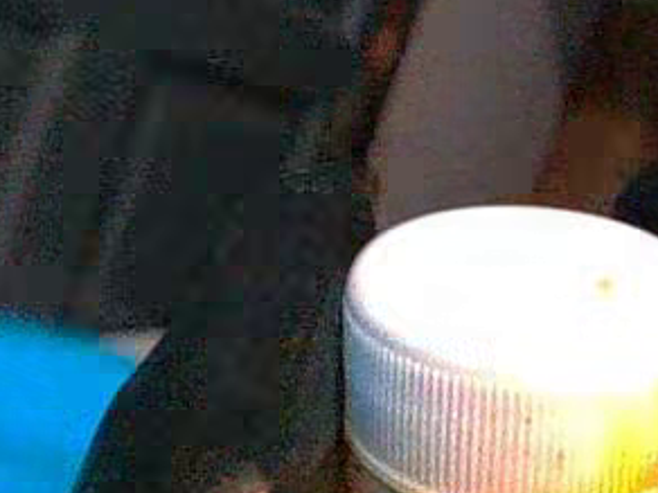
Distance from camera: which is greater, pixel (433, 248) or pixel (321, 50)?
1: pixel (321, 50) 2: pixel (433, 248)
1
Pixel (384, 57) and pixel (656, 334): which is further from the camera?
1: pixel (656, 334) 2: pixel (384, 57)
2
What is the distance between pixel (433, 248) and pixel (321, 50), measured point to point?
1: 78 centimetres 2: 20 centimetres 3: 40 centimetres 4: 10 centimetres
1
